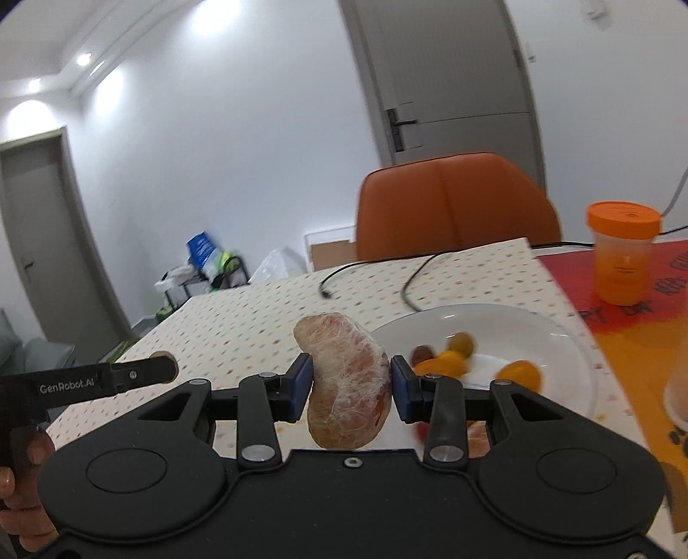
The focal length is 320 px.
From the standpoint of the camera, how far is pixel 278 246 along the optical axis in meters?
1.94

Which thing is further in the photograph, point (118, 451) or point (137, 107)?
point (137, 107)

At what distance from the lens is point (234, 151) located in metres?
1.72

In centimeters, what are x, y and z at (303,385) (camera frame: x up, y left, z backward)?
(-3.6, 1.8, -11.0)

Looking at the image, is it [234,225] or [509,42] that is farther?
[234,225]

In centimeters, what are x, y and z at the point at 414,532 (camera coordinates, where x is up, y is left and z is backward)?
(-3.8, -0.9, -3.7)

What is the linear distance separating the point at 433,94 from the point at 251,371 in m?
1.59

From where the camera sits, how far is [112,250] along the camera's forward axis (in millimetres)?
2226

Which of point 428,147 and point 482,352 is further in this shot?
point 428,147

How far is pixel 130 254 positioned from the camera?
220.1 centimetres

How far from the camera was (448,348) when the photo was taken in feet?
0.92

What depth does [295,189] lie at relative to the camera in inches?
69.50

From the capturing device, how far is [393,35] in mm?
1290

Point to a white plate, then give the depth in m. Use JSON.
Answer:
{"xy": [559, 339], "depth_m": 0.226}

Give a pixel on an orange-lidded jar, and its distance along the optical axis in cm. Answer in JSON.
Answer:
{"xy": [621, 253], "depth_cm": 26.2}

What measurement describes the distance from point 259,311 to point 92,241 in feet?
8.39

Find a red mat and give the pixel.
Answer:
(636, 327)

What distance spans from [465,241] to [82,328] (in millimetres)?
2810

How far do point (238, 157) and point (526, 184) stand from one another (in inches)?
64.54

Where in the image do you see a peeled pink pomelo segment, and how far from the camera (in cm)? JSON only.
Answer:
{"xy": [348, 382], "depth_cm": 12.1}

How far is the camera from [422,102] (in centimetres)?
143.2
